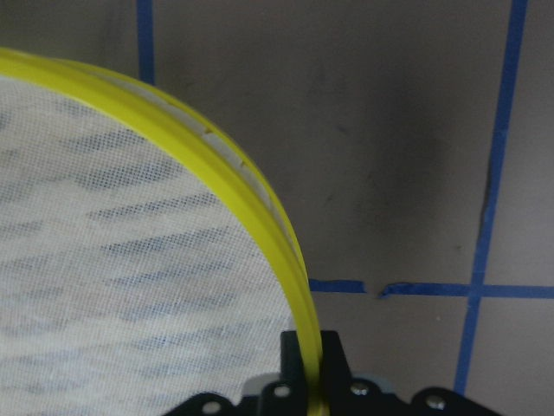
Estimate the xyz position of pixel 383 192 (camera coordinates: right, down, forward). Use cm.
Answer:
(7.2, -0.9, 28.4)

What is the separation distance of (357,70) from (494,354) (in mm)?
245

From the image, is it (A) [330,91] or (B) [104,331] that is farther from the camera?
(A) [330,91]

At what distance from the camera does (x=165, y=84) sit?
0.865 feet

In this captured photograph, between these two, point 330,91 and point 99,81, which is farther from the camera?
point 330,91

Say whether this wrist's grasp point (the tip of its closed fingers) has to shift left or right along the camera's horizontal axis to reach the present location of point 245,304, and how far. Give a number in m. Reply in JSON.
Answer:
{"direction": "left", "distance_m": 0.026}

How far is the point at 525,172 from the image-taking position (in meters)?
0.281

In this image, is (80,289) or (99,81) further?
(80,289)

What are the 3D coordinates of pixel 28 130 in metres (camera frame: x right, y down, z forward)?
(-0.090, -0.027, 0.141)

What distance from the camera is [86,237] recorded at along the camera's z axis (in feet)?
0.509

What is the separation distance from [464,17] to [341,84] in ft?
0.290

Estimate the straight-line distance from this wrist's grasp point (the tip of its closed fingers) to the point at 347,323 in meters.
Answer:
0.157

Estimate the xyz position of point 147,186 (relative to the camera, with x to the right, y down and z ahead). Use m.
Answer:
(-0.050, -0.007, 0.149)

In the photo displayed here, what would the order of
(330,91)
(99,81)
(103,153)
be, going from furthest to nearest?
(330,91)
(103,153)
(99,81)

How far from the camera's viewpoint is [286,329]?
160 millimetres

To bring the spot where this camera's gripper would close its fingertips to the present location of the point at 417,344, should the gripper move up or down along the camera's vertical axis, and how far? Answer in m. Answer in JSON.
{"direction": "down", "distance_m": 0.049}

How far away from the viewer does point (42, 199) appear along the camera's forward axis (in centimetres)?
15.1

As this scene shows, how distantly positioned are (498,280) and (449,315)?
4.4 centimetres

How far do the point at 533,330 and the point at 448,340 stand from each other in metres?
0.067

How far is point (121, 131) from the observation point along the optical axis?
0.468 feet

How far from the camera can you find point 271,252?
123 millimetres

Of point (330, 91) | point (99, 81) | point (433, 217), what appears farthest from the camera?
point (433, 217)

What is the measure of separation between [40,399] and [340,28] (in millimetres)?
258

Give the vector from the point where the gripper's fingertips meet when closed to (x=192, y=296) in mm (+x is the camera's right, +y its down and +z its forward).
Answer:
(-47, -23, 1)

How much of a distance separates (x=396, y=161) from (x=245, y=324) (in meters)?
0.169

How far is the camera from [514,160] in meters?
0.279

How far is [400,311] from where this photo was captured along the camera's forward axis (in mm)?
307
